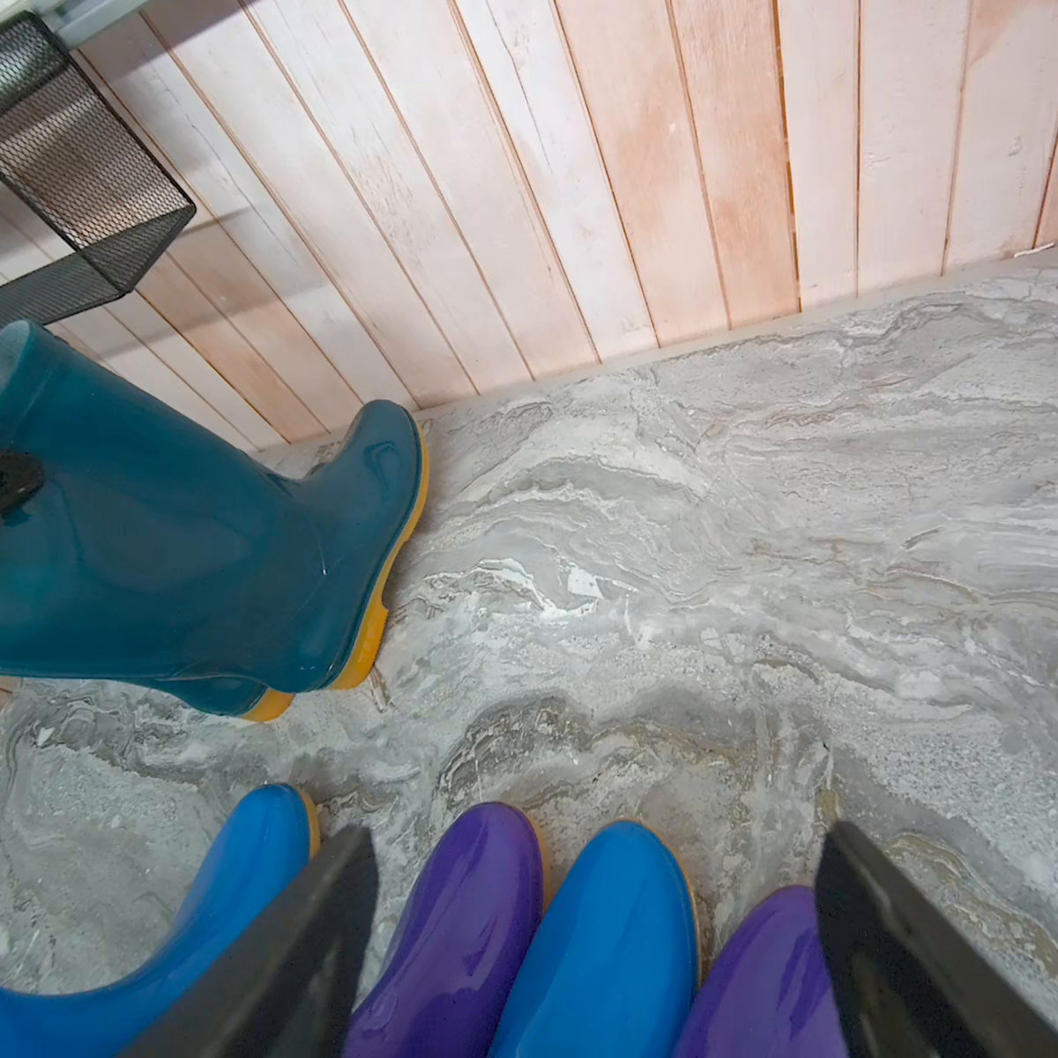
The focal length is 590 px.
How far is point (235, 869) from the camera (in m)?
0.382
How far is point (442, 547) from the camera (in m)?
0.536
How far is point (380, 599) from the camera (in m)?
0.496
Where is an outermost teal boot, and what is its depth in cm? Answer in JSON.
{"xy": [190, 575], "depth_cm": 37.5}
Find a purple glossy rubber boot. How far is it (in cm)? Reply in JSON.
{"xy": [432, 1008], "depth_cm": 29.0}
